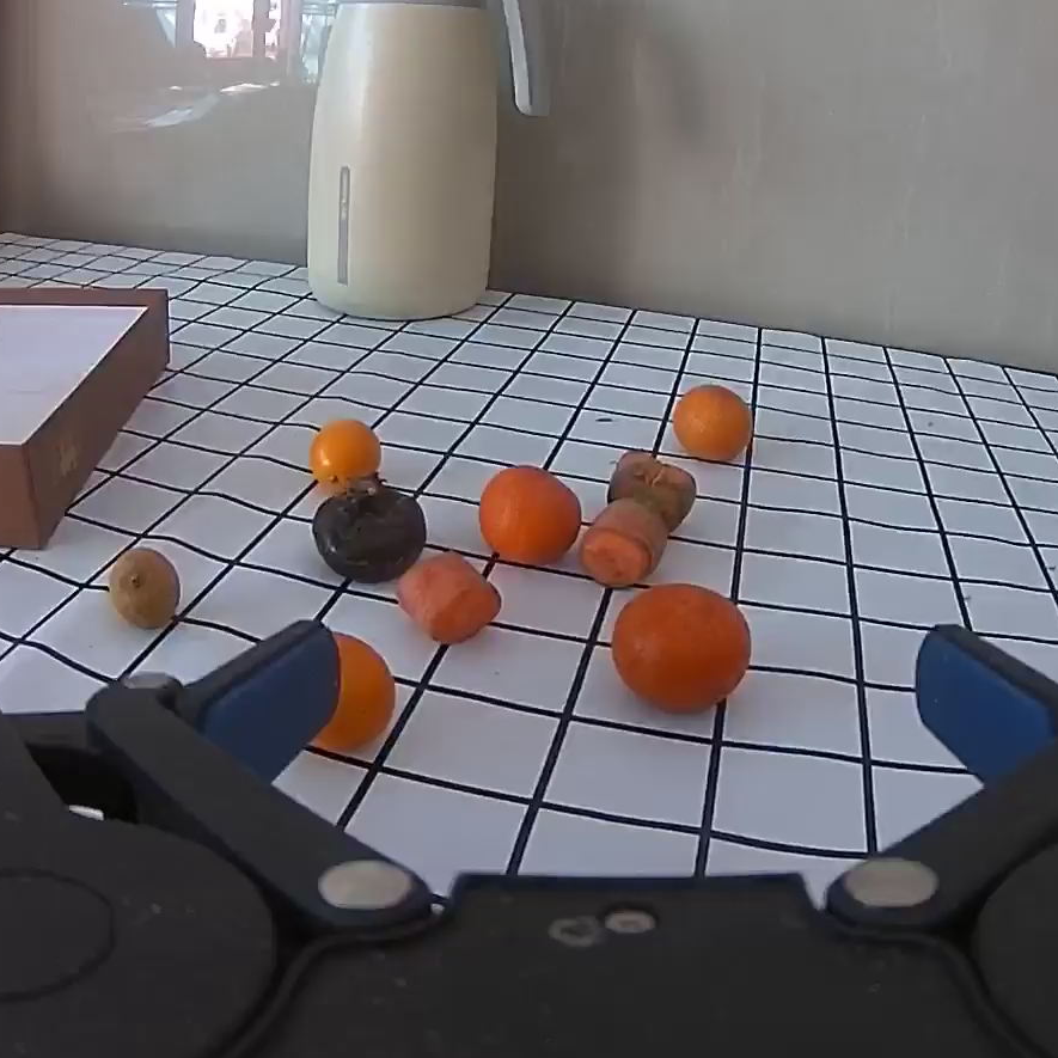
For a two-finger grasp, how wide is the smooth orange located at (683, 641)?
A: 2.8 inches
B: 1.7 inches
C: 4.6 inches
B
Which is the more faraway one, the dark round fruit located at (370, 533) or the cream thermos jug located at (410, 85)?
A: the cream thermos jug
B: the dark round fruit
A
